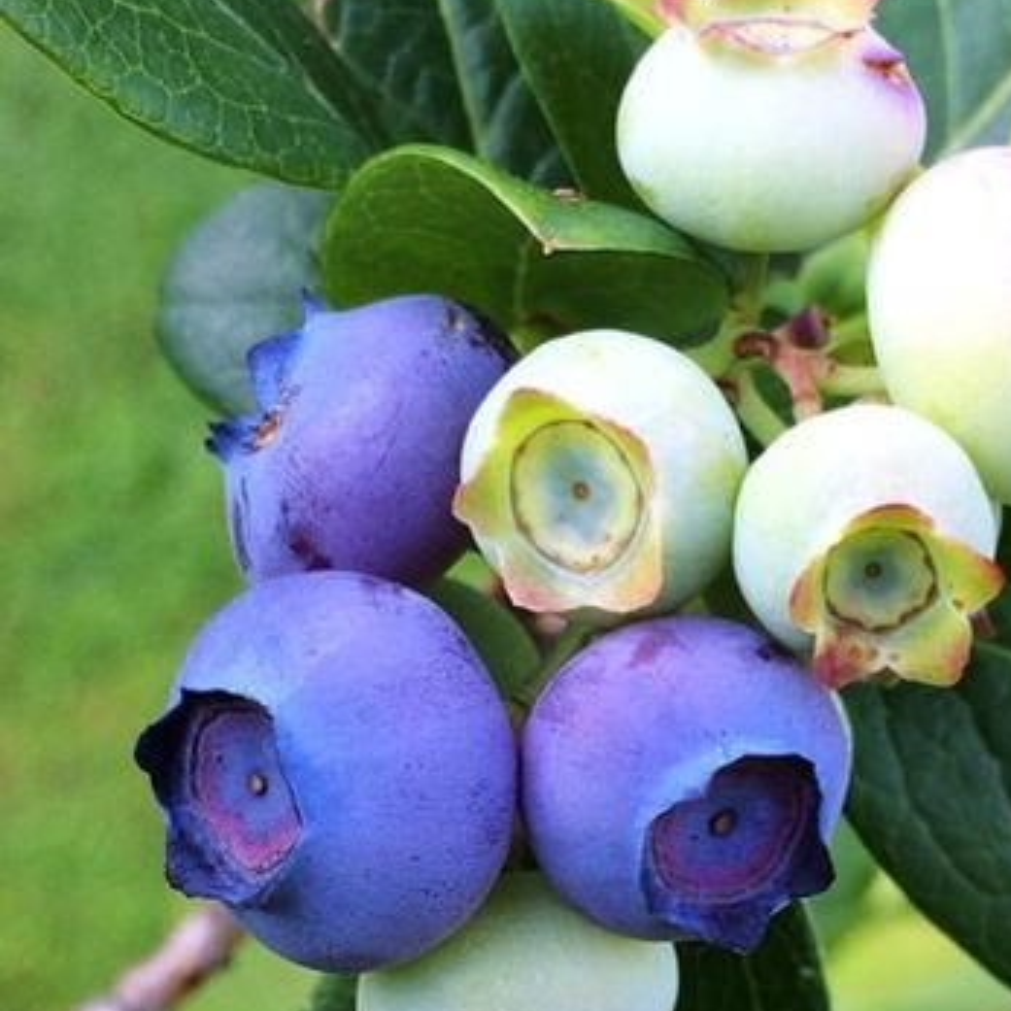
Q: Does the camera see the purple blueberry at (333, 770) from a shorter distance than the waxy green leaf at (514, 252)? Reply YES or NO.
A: YES.
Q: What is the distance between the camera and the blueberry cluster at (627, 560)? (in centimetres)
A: 13.4
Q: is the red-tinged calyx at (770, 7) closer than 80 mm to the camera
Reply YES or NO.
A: NO.
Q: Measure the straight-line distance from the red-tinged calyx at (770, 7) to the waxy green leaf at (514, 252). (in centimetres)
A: 1.8
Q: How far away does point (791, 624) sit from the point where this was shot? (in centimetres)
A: 13.2
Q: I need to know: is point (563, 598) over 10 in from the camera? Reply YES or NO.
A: NO.
